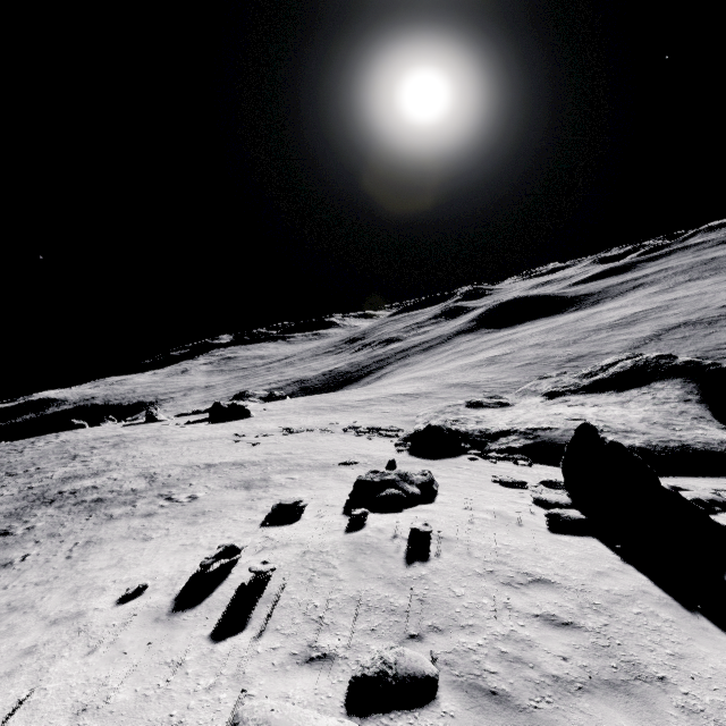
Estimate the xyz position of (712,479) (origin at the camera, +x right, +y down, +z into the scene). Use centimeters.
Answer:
(1633, 543, 1694)

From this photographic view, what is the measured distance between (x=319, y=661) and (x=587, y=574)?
17.7 feet

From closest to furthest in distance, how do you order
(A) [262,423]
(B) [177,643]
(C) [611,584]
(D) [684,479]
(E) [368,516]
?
(B) [177,643] < (C) [611,584] < (E) [368,516] < (D) [684,479] < (A) [262,423]

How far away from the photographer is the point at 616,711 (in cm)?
435

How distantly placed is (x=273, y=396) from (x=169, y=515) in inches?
2555

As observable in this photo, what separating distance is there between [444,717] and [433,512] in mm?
6272

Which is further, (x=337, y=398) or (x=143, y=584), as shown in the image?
(x=337, y=398)

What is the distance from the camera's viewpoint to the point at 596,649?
5289 mm

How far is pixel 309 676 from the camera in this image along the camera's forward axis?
493 centimetres

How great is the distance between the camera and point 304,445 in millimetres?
27250

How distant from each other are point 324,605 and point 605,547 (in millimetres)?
6523

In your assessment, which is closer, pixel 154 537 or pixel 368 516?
pixel 368 516

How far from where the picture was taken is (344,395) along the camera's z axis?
217 feet

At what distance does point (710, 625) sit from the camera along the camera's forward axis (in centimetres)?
583

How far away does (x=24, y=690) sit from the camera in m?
5.23

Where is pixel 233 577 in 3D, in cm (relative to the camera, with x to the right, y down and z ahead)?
(-277, 458, 774)

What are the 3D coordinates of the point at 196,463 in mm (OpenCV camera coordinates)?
(-10902, 6586, 23812)

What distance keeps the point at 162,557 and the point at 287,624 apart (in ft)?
19.4

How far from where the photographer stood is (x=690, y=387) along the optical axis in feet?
91.8

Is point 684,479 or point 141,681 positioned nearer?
point 141,681

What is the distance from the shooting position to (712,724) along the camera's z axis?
4238 millimetres

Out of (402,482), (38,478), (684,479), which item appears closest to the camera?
(402,482)

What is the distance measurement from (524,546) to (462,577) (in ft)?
7.20
